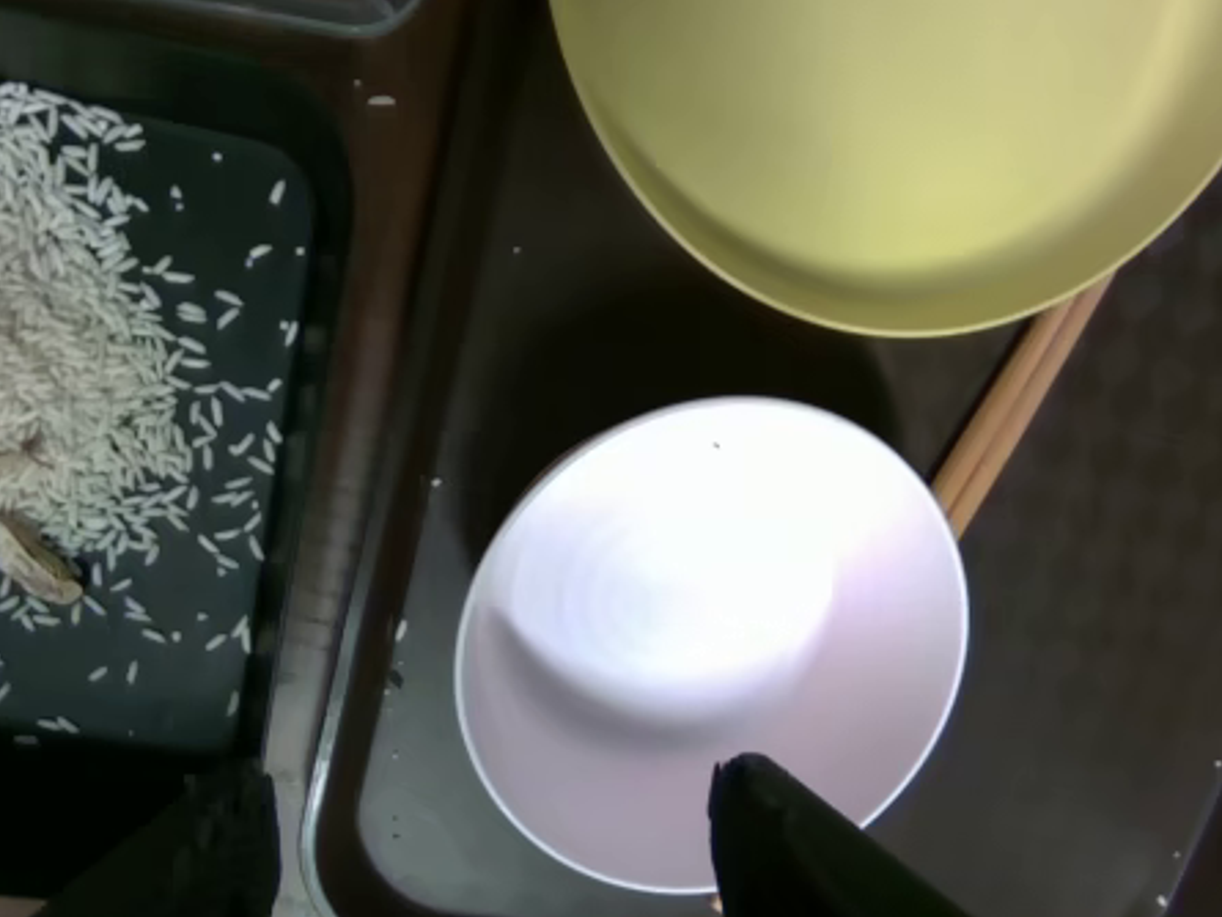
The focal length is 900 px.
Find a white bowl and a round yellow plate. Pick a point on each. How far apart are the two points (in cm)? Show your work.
White bowl: pixel (715, 613), depth ≈ 24.5 cm
Round yellow plate: pixel (910, 155), depth ≈ 22.5 cm
Offset across the image ≈ 12.7 cm
Depth offset = 24.5 − 22.5 = 2.0 cm
Straight-line distance = √(offset across the image² + depth offset²) = √(12.7² + 2.0²) = 12.9 cm
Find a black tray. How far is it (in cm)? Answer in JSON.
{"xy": [1088, 811], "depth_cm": 27.8}
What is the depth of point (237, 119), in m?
0.20
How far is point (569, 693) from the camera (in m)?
0.24
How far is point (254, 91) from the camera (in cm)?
20.3
